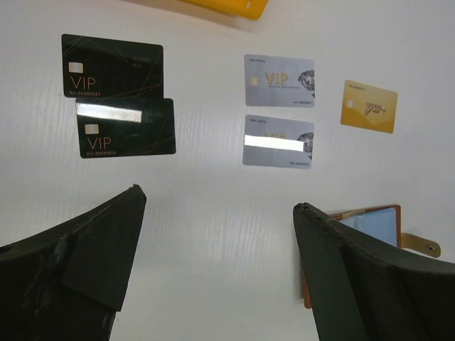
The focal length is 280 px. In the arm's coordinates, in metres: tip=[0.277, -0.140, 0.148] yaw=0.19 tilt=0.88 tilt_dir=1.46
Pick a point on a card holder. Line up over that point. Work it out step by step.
Card holder: at (379, 222)
Spot straight below the gripper: (177, 186)
Gap right in the picture ≈ 0.250 m
Gap up in the picture ≈ -0.053 m
Picture right, in the arm's axes = (cos(yaw), sin(yaw)) = (cos(0.19), sin(0.19)) = (0.982, 0.189)
Picture up, in the arm's axes = (-sin(yaw), cos(yaw)) = (-0.189, 0.982)
Move = gap right × picture right + gap up × picture up = 0.250 × (0.982, 0.189) + (-0.053) × (-0.189, 0.982) = (0.256, -0.005) m
Target = tip + move = (0.277, -0.140) + (0.256, -0.005) = (0.533, -0.145) m
Length of the move = √(0.256² + (-0.005)²) = 0.256 m
Lined up to begin with (within 0.02 m)? 0.256 ≥ 0.02, so no
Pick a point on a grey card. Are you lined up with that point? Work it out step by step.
Grey card: at (277, 81)
Spot straight below the gripper: (177, 186)
Gap right in the picture ≈ 0.109 m
Gap up in the picture ≈ 0.112 m
Picture right, in the arm's axes = (cos(yaw), sin(yaw)) = (cos(0.19), sin(0.19)) = (0.982, 0.189)
Picture up, in the arm's axes = (-sin(yaw), cos(yaw)) = (-0.189, 0.982)
Move = gap right × picture right + gap up × picture up = 0.109 × (0.982, 0.189) + 0.112 × (-0.189, 0.982) = (0.086, 0.131) m
Target = tip + move = (0.277, -0.140) + (0.086, 0.131) = (0.363, -0.009) m
Length of the move = √(0.086² + 0.131²) = 0.157 m
Lined up (within 0.02 m)? 0.157 ≥ 0.02, so no
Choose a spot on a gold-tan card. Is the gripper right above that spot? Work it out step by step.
Gold-tan card: at (368, 106)
Spot straight below the gripper: (177, 186)
Gap right in the picture ≈ 0.238 m
Gap up in the picture ≈ 0.093 m
Picture right, in the arm's axes = (cos(yaw), sin(yaw)) = (cos(0.19), sin(0.19)) = (0.982, 0.189)
Picture up, in the arm's axes = (-sin(yaw), cos(yaw)) = (-0.189, 0.982)
Move = gap right × picture right + gap up × picture up = 0.238 × (0.982, 0.189) + 0.093 × (-0.189, 0.982) = (0.216, 0.136) m
Target = tip + move = (0.277, -0.140) + (0.216, 0.136) = (0.493, -0.004) m
Length of the move = √(0.216² + 0.136²) = 0.255 m
Lined up (within 0.02 m)? 0.255 ≥ 0.02, so no
